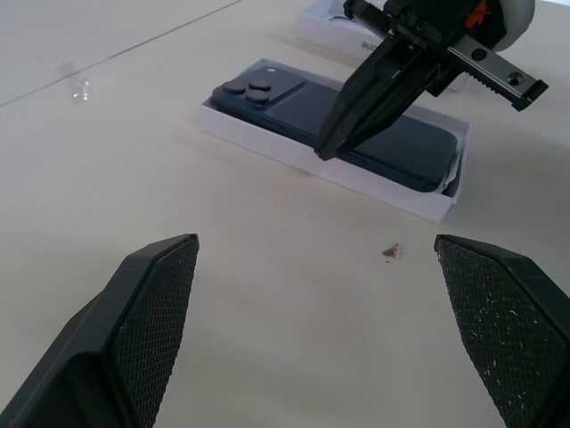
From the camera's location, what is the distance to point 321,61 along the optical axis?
338 mm

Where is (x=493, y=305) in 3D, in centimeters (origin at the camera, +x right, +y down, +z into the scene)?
(4.5, 1.9, 7.5)

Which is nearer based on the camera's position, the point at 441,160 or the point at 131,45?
the point at 441,160

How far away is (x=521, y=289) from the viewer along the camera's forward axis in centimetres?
6.7

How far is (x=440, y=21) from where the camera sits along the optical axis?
15.0cm

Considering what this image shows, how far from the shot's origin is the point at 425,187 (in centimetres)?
19.7

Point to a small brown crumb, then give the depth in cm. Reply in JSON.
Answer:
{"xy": [390, 251], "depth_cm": 19.0}

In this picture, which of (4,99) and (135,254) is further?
(4,99)

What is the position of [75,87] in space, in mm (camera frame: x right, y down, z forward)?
(-159, -97, 262)

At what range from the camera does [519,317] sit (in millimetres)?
67

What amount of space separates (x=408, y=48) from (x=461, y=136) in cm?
10.5

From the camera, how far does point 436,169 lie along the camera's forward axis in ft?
0.666

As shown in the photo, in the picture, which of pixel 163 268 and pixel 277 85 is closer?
pixel 163 268

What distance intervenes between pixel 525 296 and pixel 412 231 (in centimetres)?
14.0

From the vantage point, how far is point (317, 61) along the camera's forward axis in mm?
338

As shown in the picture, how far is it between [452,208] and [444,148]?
3.8cm

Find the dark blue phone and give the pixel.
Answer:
(375,134)

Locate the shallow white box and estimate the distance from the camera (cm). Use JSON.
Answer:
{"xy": [294, 153], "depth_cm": 22.3}

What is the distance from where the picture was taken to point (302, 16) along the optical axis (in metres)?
0.357
